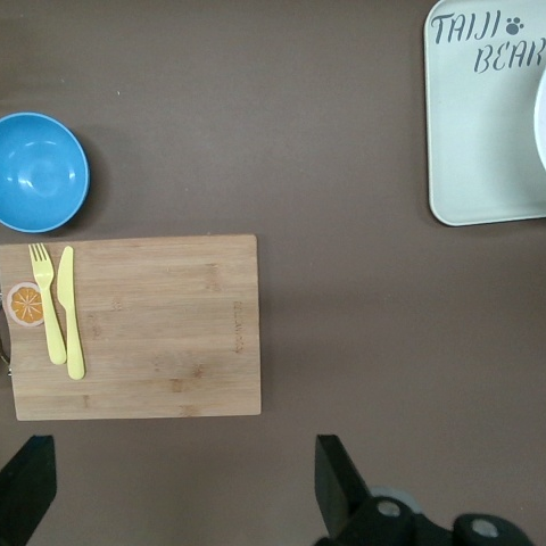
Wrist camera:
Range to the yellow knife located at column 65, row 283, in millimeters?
556
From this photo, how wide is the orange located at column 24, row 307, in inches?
1.8
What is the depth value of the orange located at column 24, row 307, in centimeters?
56.0
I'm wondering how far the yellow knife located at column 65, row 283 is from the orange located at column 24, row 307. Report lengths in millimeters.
62
